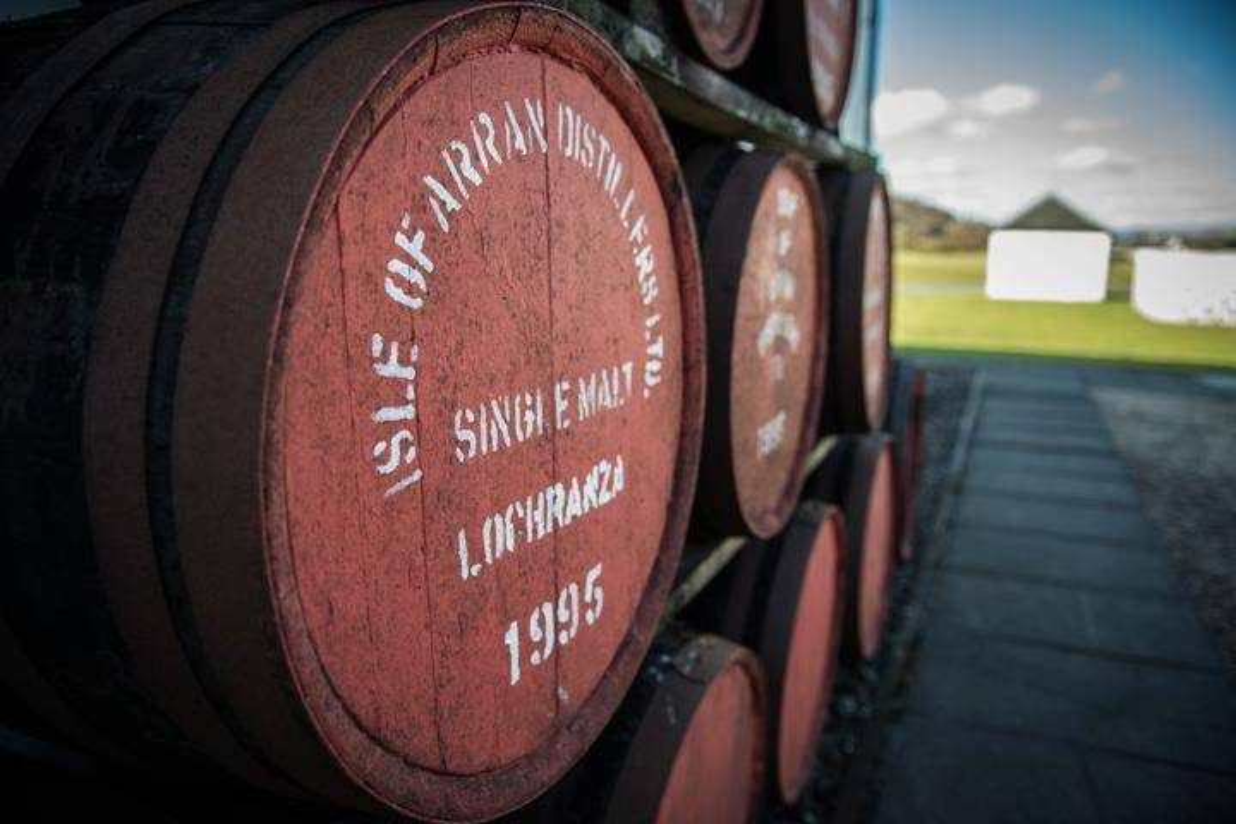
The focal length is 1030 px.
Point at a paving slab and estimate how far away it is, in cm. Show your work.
Position in the image: (1072, 618)
Edge pixels: (931, 598), (1212, 642)
Apparent size = sqrt((1212 - 931)**2 + (642 - 598)**2) = 284 px
Physical size ~ 87.8 cm
Depth = focal length * physical size / apparent size = 1030 * 87.8 / 284 = 318.4 cm
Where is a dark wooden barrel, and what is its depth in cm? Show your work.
Position in the image: (757, 333)
Edge pixels: (761, 151), (761, 536)
Apparent size = 536 - 151 = 385 px
Physical size ~ 61.0 cm
Depth = focal length * physical size / apparent size = 1030 * 61.0 / 385 = 163.2 cm
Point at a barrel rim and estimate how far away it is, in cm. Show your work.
Position in the image: (725, 261)
Edge pixels: (745, 151), (756, 536)
Apparent size = sqrt((756 - 745)**2 + (536 - 151)**2) = 385 px
Physical size ~ 58.0 cm
Depth = focal length * physical size / apparent size = 1030 * 58.0 / 385 = 155.2 cm
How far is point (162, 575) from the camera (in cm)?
87.4
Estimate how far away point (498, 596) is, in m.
1.10
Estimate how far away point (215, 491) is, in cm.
84.5
